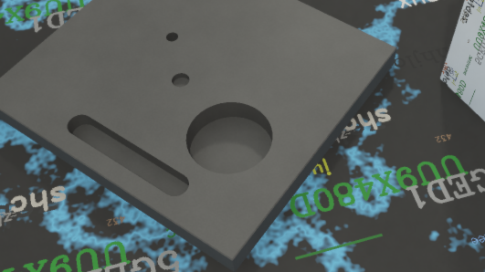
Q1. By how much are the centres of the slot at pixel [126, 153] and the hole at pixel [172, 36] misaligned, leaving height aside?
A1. 0.073 m.

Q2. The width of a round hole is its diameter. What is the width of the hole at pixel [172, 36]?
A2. 0.006 m.

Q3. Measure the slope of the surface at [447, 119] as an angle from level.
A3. 0°.

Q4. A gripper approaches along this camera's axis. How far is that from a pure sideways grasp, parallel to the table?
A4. 56°.

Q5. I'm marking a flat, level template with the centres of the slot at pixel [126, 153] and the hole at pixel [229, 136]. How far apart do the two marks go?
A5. 0.047 m.

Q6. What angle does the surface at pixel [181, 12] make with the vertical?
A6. 90°.

